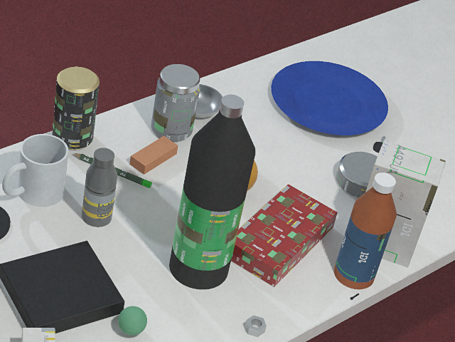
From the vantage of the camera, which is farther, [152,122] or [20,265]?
[152,122]

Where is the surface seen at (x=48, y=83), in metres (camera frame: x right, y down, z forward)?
(-0.452, -0.222, 2.990)

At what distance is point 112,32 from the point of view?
3.200 m

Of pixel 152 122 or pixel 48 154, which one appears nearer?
pixel 48 154

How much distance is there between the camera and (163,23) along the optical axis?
10.727 ft

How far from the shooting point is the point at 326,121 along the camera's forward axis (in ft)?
6.729

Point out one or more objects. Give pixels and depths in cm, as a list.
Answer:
- mug [38,175]: 174.4 cm
- bottle [99,189]: 172.2 cm

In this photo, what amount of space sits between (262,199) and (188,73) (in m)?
0.234

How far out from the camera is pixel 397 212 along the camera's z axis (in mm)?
1756

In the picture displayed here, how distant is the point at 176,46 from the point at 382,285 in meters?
1.554

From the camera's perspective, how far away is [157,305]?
1.673 metres

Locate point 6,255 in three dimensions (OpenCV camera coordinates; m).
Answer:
(-0.318, 0.121, 1.699)

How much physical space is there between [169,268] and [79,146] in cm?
28.3

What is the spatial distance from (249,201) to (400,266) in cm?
25.7

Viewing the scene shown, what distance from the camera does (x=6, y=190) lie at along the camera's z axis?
1.745m

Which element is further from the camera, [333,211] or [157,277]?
[333,211]

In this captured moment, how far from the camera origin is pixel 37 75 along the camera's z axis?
3.007m

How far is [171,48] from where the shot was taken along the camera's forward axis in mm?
3189
